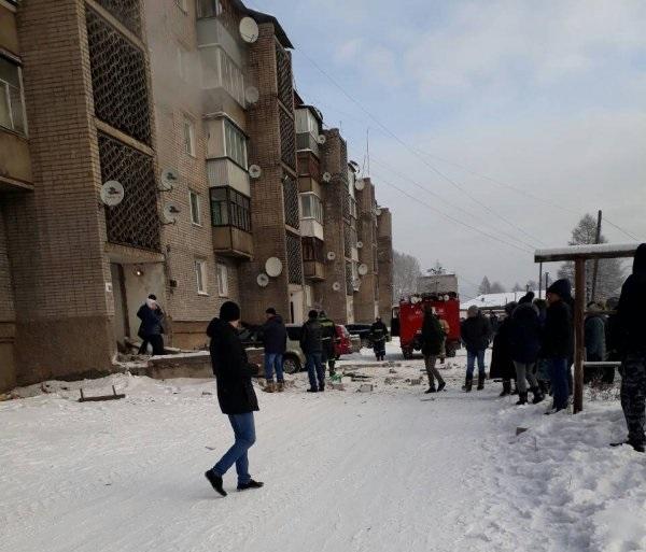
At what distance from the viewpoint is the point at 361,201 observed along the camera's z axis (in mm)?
45156

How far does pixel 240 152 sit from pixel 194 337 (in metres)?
8.66

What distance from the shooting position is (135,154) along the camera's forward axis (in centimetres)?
1187

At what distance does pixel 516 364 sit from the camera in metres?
7.39

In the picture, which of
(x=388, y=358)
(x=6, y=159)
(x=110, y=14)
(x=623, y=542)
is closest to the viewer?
(x=623, y=542)

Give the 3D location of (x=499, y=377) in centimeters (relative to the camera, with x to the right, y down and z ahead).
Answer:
(330, 190, 858)

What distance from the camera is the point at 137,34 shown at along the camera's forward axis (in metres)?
12.3

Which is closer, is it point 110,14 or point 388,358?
point 110,14

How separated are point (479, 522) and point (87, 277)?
928 cm

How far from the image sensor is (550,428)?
522cm

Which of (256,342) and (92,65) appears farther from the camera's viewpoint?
(256,342)

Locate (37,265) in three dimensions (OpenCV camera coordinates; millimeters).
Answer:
(-6296, -237, 10086)

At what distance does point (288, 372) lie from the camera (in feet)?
44.5

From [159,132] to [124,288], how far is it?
556cm

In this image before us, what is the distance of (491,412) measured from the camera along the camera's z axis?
23.6 feet

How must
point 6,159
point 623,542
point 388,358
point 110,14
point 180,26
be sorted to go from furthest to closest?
point 388,358 → point 180,26 → point 110,14 → point 6,159 → point 623,542

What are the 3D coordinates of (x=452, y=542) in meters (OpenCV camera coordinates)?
(0.86, 1.78, 3.05)

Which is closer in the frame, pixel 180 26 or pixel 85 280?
pixel 85 280

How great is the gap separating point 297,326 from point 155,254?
4840 millimetres

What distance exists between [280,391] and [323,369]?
1.12 meters

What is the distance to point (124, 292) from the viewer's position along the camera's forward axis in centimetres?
1291

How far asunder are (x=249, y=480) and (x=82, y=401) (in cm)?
574

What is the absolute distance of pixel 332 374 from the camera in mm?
12836
